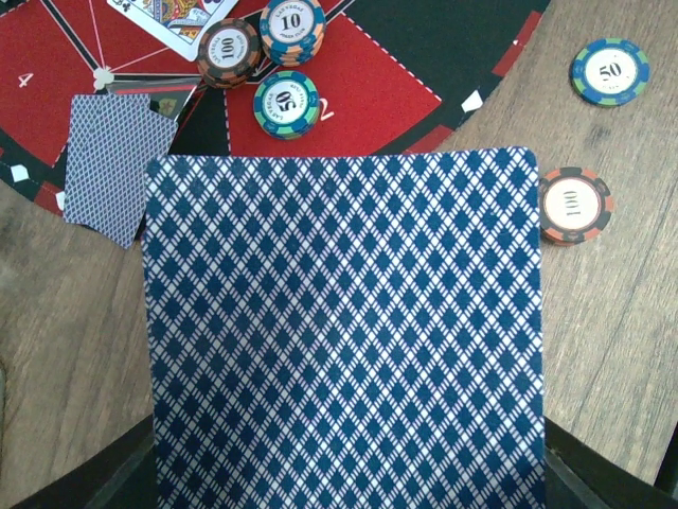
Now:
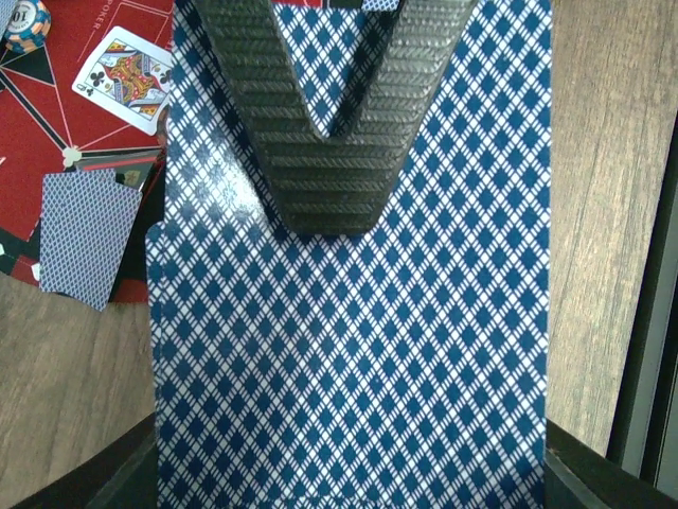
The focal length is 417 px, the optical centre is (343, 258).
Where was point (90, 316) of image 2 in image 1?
[114, 253]
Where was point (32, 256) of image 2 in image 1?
[57, 183]
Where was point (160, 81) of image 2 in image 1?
[204, 0]
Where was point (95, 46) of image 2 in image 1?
out of view
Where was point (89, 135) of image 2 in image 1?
[123, 56]
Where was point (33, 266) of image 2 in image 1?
[57, 194]
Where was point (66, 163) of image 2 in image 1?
[97, 85]
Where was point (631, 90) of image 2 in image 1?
out of view
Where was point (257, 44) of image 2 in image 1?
out of view
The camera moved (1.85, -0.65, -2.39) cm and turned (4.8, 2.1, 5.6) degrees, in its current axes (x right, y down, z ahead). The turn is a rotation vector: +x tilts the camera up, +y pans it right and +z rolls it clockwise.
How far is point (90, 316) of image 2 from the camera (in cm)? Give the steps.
In image 1: (114, 253)
Lens distortion: small
Corrected for the turn = (114, 253) rotated by (-4.8, -2.1, -5.6) degrees = (95, 312)
Shift in x = 95 - 90 = 5 px, too small to triangulate
Estimated depth ≈ 28.7 cm
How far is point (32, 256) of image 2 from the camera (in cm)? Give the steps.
In image 1: (57, 183)
Lens distortion: small
Corrected for the turn = (57, 183) rotated by (-4.8, -2.1, -5.6) degrees = (32, 246)
Shift in y = 246 - 256 = -10 px
Pixels from centre = 246 - 258 = -12 px
Depth = (focal length * move down - pixels from centre * move ahead) / shift = (417 * (-0.65) - (-12) * (-2.39)) / (-10) = (-271.05 - 28.68) / (-10) = -299.73 / (-10) = 30.0 cm
